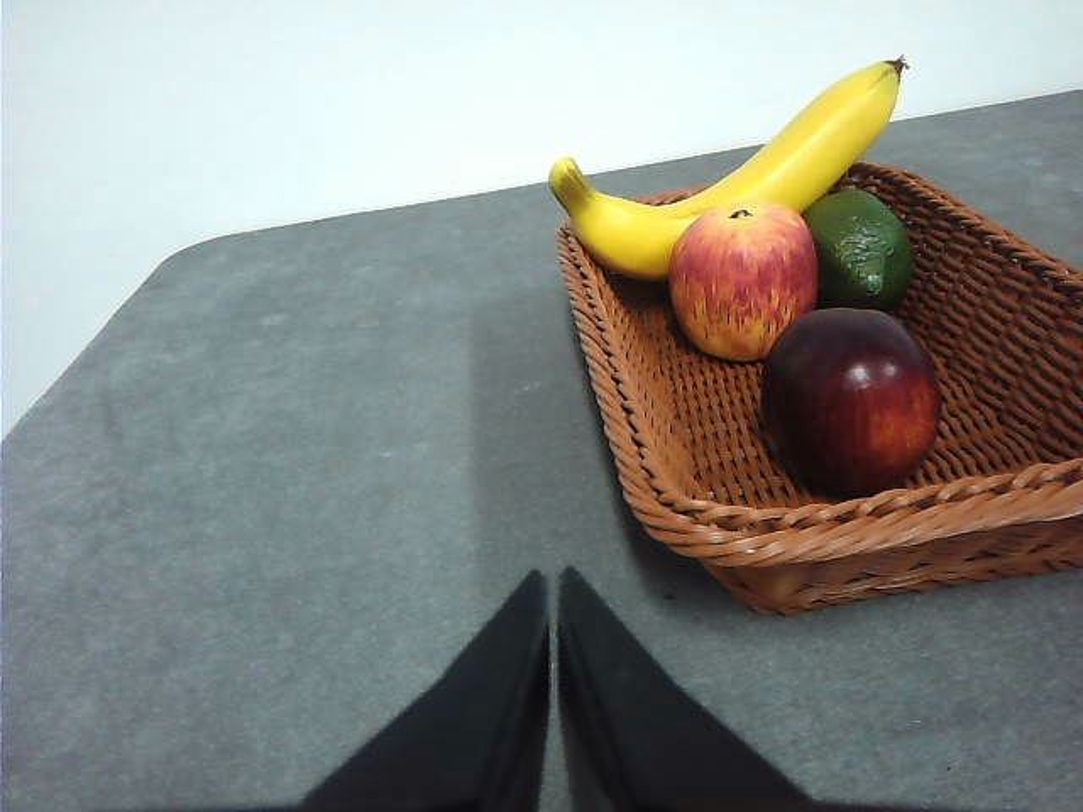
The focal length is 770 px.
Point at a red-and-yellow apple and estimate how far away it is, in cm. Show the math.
Location: (743, 279)
Edge pixels: (743, 207), (743, 359)
Size in the image = 359 - 207 = 152 px
Actual size ~ 7.1 cm
Depth = focal length * actual size / size in the image = 770 * 7.1 / 152 = 36.0 cm
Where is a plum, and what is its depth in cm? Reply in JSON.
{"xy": [850, 398], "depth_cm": 26.3}
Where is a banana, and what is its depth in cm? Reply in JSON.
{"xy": [762, 170], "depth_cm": 40.6}
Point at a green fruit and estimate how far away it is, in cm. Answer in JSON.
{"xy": [862, 249], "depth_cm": 36.7}
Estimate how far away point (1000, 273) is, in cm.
33.1
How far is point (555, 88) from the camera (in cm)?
67.0
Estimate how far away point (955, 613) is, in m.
0.251
